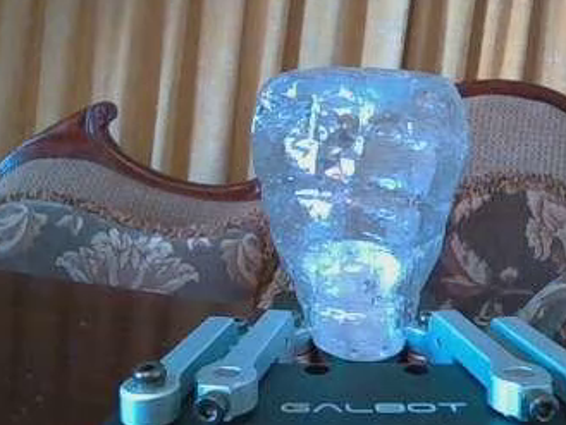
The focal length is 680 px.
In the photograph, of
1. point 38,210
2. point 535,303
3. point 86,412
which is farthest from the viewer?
point 38,210

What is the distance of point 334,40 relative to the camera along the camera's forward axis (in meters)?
2.213

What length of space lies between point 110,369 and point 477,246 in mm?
1137

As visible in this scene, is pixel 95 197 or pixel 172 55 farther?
pixel 172 55

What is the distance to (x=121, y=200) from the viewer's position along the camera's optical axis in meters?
1.739

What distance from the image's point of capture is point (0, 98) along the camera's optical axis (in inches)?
94.58

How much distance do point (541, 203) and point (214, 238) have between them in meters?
0.746

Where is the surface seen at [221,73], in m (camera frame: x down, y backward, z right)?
(-0.477, -2.276, -0.207)

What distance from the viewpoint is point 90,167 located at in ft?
5.887

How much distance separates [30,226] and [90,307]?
3.578 ft

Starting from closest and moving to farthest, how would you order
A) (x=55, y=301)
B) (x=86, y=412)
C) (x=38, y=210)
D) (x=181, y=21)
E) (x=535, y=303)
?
(x=86, y=412) < (x=55, y=301) < (x=535, y=303) < (x=38, y=210) < (x=181, y=21)

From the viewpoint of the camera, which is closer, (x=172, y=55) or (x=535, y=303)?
(x=535, y=303)

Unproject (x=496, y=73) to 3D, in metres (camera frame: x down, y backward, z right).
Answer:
(-0.476, -2.227, 0.729)

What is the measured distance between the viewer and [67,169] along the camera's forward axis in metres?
1.780

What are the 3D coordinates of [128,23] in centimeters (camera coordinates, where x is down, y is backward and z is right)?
(-65.0, -228.5, -52.6)

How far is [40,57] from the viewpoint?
2.355 metres

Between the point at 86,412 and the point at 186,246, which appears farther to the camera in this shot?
the point at 186,246

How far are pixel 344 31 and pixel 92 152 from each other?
36.64 inches

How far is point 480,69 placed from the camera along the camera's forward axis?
2240mm

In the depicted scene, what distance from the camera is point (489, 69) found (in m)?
2.231

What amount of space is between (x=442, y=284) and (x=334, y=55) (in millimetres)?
967

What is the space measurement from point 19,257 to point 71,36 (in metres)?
1.060

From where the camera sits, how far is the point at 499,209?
1462 mm
